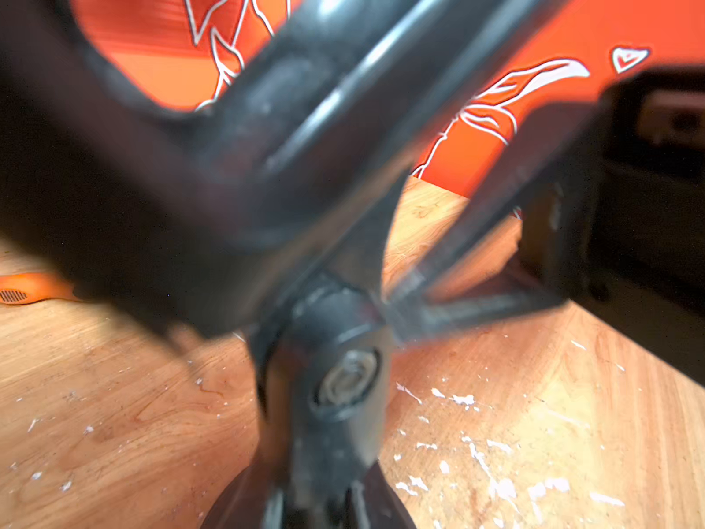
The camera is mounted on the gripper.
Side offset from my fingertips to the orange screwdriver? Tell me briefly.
Just about 9.2 inches to the left.
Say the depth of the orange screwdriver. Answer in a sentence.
It's about 9.4 inches away.
